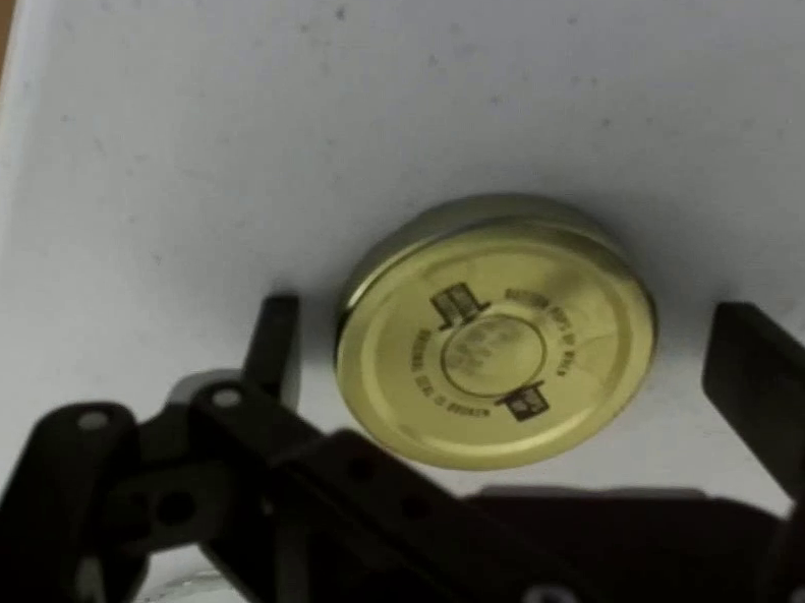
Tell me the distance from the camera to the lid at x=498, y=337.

~0.155 m

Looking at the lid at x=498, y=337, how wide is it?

~0.067 m

